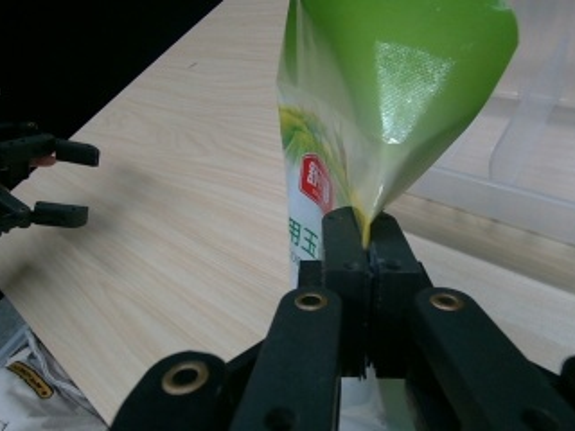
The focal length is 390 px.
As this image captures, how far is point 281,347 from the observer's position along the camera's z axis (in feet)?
0.20

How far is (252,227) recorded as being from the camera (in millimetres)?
350

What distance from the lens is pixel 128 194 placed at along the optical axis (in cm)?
45.9

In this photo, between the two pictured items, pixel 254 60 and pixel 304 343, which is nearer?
pixel 304 343

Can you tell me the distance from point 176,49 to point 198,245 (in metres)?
0.44

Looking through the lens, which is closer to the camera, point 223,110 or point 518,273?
point 518,273

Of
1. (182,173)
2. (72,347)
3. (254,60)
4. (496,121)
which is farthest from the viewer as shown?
(254,60)

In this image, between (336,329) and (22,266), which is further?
(22,266)

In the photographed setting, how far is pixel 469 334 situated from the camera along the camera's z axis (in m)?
0.06

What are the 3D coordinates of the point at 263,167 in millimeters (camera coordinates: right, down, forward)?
(-23, -47, 393)

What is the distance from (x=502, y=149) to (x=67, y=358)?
1.233 ft

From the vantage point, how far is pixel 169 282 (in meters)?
0.35

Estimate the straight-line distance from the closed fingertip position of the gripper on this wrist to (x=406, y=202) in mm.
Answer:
202

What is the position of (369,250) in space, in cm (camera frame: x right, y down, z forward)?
(1.9, 0.8, 8.8)

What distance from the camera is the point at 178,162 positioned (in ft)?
1.51

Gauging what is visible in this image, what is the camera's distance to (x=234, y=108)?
0.48 meters

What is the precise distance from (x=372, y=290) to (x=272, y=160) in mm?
324

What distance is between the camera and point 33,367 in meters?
0.39

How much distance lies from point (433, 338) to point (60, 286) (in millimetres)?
430

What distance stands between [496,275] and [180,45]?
0.63 metres

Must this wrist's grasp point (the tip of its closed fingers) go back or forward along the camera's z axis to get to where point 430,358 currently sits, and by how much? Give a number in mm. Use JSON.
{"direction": "back", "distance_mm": 49}

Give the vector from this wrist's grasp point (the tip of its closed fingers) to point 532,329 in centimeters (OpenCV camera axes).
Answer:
(12.2, 5.9, 10.0)

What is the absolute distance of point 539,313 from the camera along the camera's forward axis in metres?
0.21

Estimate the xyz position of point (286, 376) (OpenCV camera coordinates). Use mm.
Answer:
(0, 23, 55)

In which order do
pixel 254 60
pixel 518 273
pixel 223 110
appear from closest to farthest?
1. pixel 518 273
2. pixel 223 110
3. pixel 254 60

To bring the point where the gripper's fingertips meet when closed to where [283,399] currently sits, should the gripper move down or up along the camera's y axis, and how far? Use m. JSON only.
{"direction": "down", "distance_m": 0.018}

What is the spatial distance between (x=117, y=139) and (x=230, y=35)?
0.789 ft
